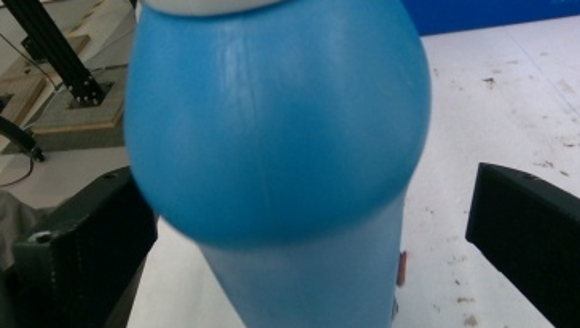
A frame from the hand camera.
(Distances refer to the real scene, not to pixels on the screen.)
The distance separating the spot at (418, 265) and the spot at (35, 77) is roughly 2.21 meters.
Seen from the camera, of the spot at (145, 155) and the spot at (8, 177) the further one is the spot at (8, 177).
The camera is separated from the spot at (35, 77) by 1.79 meters.
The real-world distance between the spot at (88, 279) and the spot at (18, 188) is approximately 1.57 meters.
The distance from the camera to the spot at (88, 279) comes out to 0.07 meters.
